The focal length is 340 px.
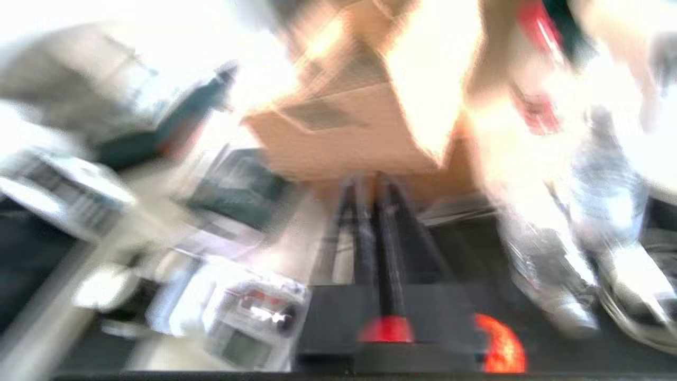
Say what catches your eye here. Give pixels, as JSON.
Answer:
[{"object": "cardboard box", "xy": [344, 132]}]

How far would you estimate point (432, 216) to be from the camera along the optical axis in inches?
23.60
